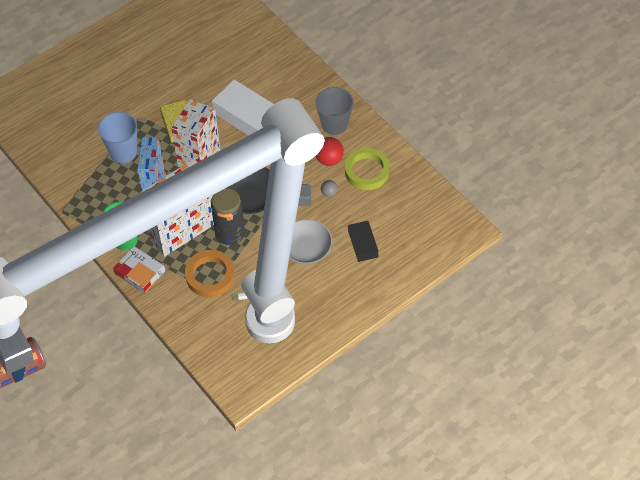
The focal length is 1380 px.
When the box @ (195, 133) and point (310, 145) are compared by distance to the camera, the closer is point (310, 145).
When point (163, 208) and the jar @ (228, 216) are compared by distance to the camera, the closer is point (163, 208).
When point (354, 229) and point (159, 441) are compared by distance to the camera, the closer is point (354, 229).
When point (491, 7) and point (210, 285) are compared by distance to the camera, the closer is point (210, 285).
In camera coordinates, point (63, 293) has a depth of 405 cm.
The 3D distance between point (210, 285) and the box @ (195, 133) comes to 35 cm.
